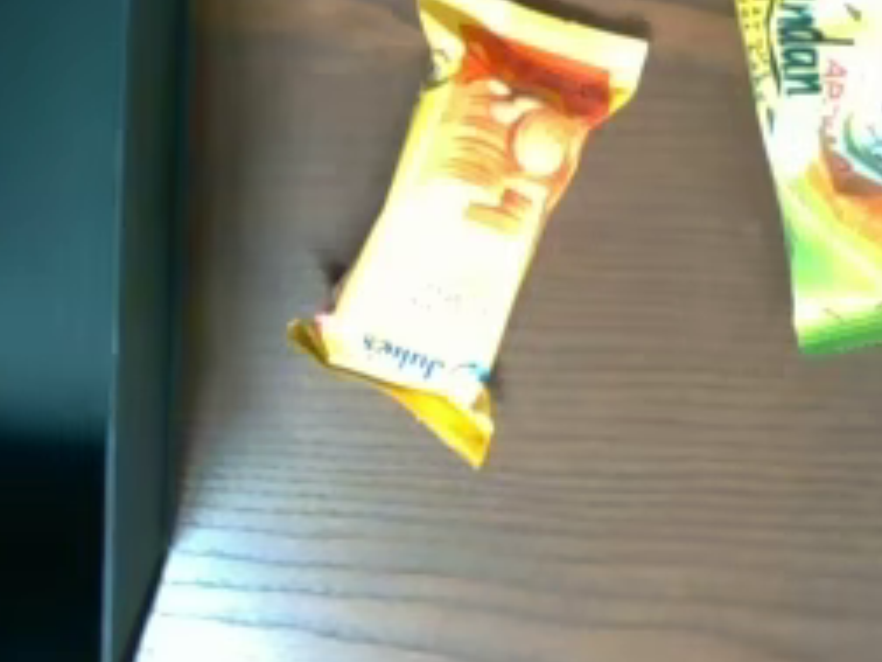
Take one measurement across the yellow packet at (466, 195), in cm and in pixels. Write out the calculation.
Physical size ≈ 10.9 cm
Edge pixels: (391, 392), (536, 13)
Size in pixels = √((536 − 391)² + (392 − 13)²) = 406 px
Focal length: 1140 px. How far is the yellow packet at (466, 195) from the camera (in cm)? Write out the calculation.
Depth = focal length × physical size ÷ size in pixels = 1140 × 10.9 ÷ 406 = 30.6 cm
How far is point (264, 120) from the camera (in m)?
0.317
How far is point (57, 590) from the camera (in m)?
0.297
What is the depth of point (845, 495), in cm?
34.4
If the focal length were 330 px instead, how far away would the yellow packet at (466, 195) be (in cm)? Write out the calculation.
Depth = focal length × physical size ÷ size in pixels = 330 × 10.9 ÷ 406 = 8.9 cm
